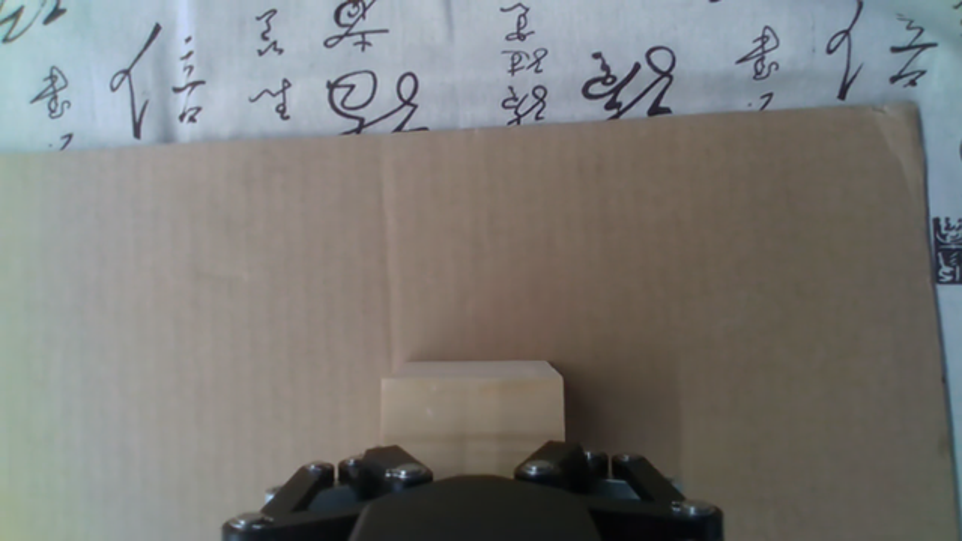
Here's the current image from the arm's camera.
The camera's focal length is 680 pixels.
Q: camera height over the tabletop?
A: It's 28.4 centimetres up.
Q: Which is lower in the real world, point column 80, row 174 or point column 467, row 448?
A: It's point column 80, row 174.
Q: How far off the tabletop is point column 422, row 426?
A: Its height is 9.0 centimetres.
